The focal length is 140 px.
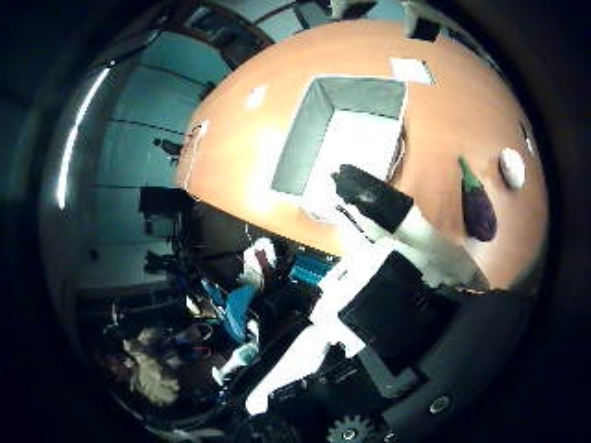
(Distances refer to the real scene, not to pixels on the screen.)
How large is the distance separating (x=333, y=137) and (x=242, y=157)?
47.6cm

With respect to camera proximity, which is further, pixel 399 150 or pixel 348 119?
pixel 348 119

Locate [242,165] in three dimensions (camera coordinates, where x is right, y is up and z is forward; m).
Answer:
(-0.256, 0.267, 0.659)

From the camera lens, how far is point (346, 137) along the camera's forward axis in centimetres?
36.7

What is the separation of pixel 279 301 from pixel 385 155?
64.3 cm

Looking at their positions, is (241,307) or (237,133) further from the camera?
(237,133)

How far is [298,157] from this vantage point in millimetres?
359

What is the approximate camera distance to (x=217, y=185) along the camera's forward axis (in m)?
0.814

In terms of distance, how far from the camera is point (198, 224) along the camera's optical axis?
289.1cm

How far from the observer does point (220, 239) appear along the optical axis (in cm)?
227.7

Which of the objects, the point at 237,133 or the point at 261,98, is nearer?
the point at 261,98

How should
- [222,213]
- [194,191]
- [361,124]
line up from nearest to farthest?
[361,124], [194,191], [222,213]

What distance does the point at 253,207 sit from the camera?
602mm

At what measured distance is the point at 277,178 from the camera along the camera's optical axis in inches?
13.15

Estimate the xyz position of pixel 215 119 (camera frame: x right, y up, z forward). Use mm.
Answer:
(-675, 855, 938)

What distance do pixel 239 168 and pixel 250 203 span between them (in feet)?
0.714

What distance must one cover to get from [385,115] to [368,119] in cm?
5.2

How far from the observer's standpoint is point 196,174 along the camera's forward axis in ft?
3.514

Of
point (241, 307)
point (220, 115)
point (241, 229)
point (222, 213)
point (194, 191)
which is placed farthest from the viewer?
point (222, 213)

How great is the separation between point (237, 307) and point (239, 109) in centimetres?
110.1

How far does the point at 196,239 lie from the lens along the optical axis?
2958 mm

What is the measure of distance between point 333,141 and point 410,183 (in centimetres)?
25.7

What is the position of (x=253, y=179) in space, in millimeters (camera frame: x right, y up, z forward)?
(-178, 171, 605)
